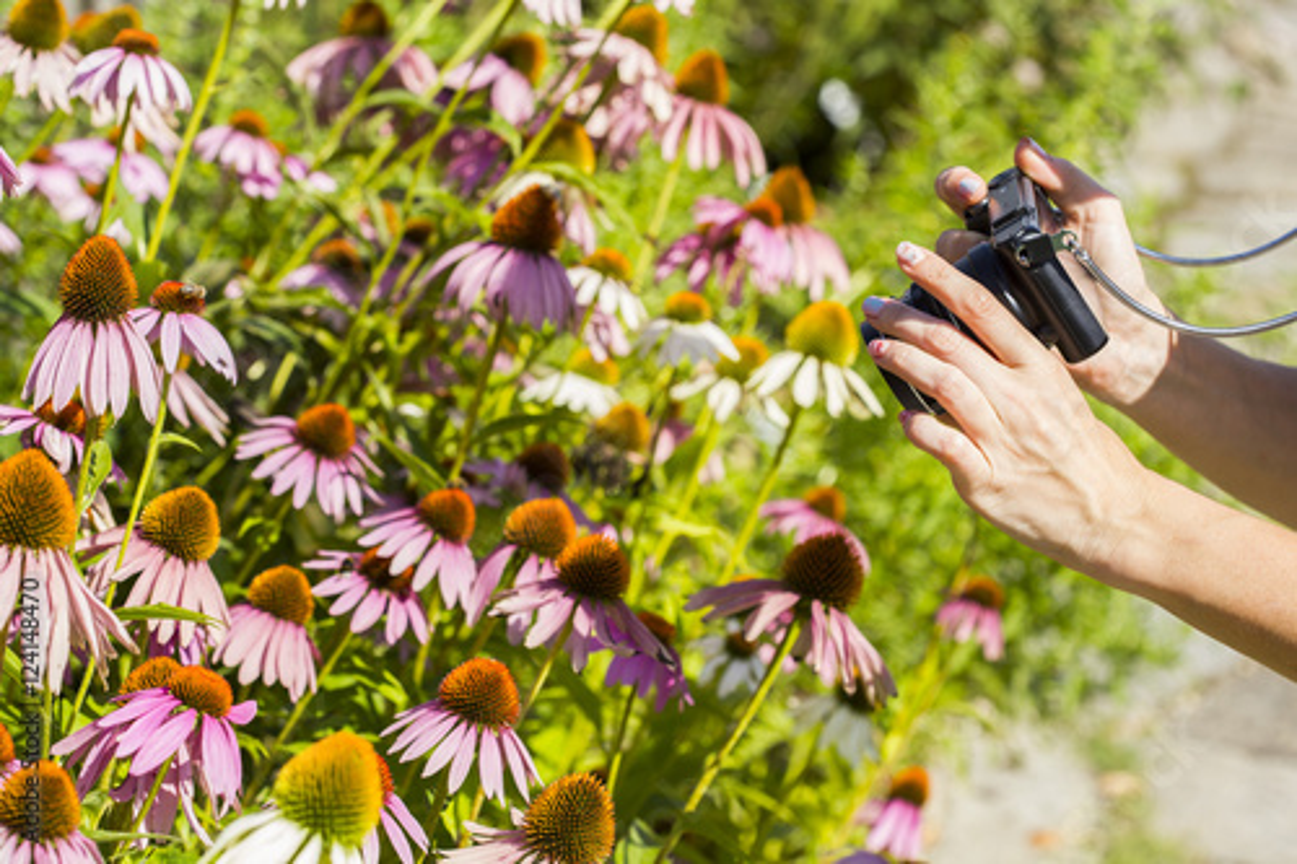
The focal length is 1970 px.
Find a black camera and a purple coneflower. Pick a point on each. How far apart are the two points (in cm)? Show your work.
Black camera: at (1012, 278), depth ≈ 81.2 cm
Purple coneflower: at (815, 605), depth ≈ 85.4 cm
Difference in the image plane ≈ 15.9 cm
Depth difference = 85.4 − 81.2 = 4.2 cm
Distance = √(difference in the image plane² + depth difference²) = √(15.9² + 4.2²) = 16.4 cm
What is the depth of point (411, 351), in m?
1.096
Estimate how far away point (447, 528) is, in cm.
88.9
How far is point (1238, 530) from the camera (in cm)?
82.0
